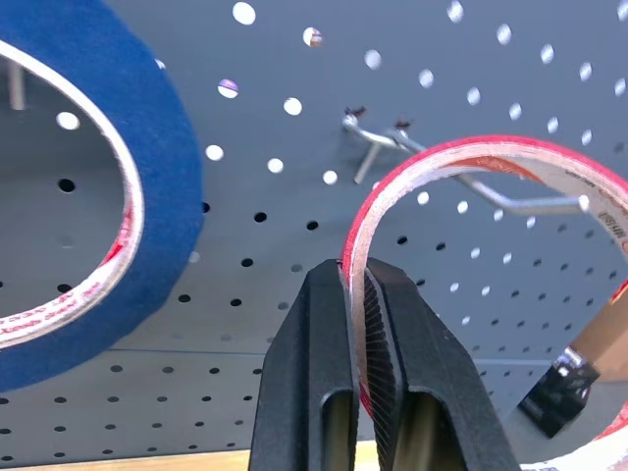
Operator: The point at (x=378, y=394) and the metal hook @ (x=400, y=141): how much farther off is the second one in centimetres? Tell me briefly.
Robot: Close to 9.1 cm.
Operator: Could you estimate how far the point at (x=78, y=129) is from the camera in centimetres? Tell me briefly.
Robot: Estimated at 12.7 cm.
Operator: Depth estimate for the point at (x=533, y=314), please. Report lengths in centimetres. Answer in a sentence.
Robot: That's 26.2 cm.
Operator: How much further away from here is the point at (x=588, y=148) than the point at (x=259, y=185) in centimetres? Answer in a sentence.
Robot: The point at (x=588, y=148) is farther by 4.3 cm.
